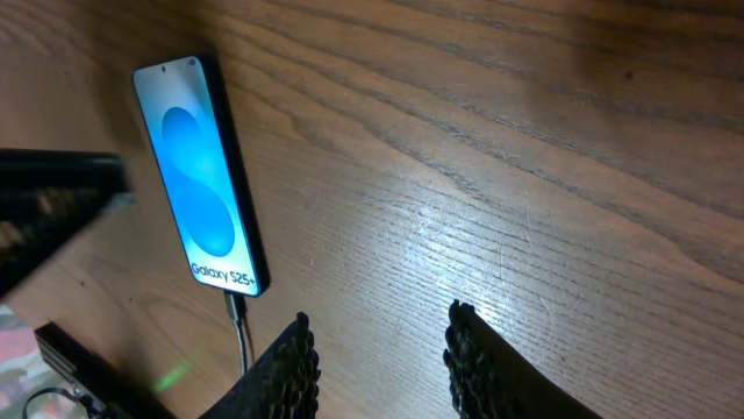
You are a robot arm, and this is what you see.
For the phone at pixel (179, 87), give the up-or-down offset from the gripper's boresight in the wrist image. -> 4 centimetres up
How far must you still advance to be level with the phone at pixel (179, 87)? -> 16 centimetres
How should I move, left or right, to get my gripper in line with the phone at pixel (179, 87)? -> left
